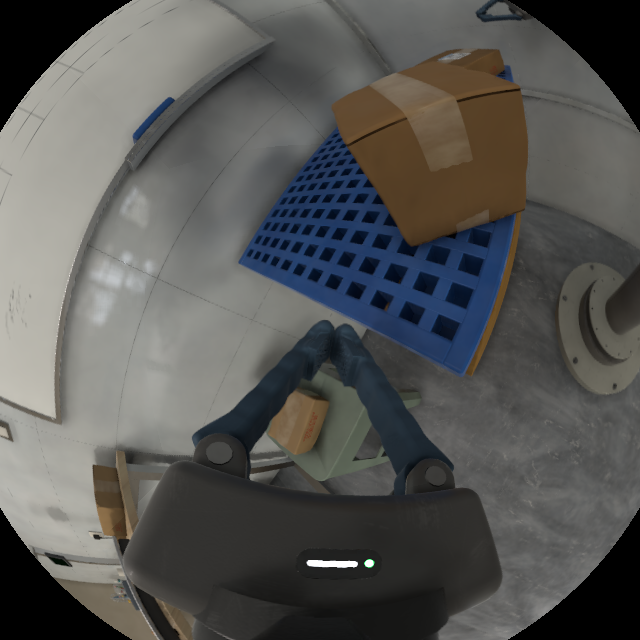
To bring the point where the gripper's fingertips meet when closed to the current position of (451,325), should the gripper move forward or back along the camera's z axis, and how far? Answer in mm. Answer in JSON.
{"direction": "forward", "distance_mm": 28}

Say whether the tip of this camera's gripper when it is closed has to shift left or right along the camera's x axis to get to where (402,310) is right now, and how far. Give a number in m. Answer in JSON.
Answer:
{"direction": "right", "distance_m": 0.077}

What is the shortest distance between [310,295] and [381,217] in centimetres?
14.9

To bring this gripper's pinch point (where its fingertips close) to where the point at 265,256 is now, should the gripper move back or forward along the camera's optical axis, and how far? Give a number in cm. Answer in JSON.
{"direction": "forward", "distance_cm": 25.8}

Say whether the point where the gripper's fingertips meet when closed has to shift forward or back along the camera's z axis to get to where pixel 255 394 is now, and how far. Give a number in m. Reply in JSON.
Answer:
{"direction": "back", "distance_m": 0.084}

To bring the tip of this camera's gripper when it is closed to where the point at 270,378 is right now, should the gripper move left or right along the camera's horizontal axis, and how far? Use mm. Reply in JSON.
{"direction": "left", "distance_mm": 34}

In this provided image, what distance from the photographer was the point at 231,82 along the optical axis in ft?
0.947

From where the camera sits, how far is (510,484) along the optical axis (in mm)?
444

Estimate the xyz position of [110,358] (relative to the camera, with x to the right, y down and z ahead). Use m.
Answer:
(-0.515, 0.095, 0.373)

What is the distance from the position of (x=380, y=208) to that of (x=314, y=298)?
162 millimetres

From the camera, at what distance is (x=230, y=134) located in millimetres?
370

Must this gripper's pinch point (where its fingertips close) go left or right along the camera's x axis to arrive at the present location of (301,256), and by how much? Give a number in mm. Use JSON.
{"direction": "left", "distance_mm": 40}

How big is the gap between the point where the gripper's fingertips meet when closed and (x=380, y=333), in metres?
0.089

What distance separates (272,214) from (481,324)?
482 millimetres

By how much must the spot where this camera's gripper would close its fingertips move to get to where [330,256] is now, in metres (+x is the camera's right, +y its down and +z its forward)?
(0.007, -0.115, 0.165)

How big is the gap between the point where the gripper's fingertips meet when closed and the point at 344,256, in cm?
16.8

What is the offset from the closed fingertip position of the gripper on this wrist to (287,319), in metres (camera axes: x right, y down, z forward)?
(-0.115, -0.017, 0.541)

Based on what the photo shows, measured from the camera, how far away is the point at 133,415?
44.8 centimetres

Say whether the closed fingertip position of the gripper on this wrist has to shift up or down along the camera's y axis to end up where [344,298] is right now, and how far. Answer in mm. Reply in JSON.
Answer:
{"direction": "up", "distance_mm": 42}

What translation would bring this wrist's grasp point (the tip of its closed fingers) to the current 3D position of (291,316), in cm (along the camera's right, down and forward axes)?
(-10.2, -2.7, 54.7)
